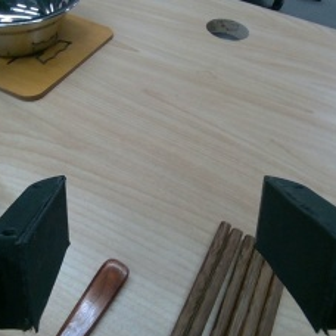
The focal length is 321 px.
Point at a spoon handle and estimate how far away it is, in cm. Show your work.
Location: (90, 305)
Edges: (76, 302), (100, 318)
Size in the image = sqrt((100 - 76)^2 + (318 - 302)^2) = 29 px
Physical size ≈ 1.5 cm
Depth = focal length * physical size / size in the image = 321 * 1.5 / 29 = 16.6 cm
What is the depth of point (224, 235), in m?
0.196
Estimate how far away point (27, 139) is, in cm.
24.1
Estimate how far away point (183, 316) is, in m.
0.166
